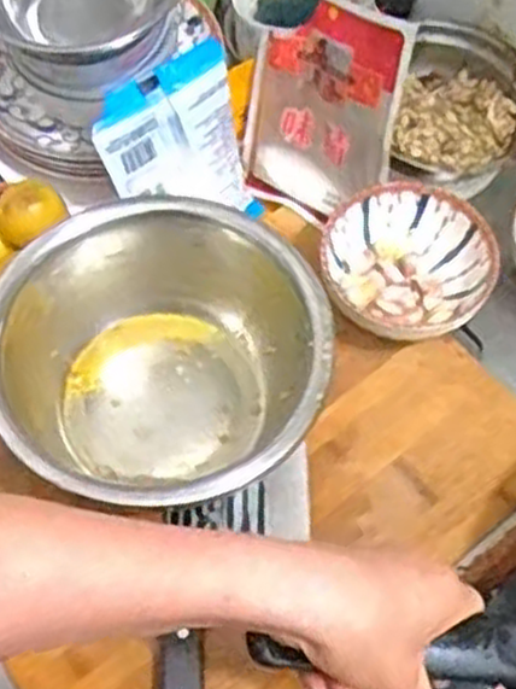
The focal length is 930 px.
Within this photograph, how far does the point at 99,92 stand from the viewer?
0.660 meters

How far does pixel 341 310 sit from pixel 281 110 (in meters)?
0.159

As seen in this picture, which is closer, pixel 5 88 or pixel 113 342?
pixel 113 342

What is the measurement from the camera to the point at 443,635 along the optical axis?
1.426 ft

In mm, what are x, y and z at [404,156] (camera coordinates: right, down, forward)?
(103, -134, 682)

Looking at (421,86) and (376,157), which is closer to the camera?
(376,157)

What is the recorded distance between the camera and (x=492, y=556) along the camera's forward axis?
0.629 m

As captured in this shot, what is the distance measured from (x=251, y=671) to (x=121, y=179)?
34.2 centimetres

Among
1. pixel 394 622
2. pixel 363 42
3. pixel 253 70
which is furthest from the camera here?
pixel 253 70

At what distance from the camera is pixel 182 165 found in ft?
2.180

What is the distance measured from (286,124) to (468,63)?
0.159 meters

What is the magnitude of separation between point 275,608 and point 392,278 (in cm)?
35.5

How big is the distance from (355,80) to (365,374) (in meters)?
0.205

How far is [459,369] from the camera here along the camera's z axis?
676mm

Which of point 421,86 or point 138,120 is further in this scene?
point 421,86

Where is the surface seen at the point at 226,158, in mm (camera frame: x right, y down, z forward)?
(-25, -140, 705)

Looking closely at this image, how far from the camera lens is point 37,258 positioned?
1.992ft

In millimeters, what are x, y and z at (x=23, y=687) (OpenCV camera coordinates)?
(-146, 213, 566)

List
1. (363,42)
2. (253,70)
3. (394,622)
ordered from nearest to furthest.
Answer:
(394,622) → (363,42) → (253,70)

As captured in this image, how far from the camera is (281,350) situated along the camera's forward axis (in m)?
0.659

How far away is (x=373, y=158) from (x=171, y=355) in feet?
0.649

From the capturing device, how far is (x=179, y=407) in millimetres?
647

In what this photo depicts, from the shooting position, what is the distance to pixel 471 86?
73.7 cm
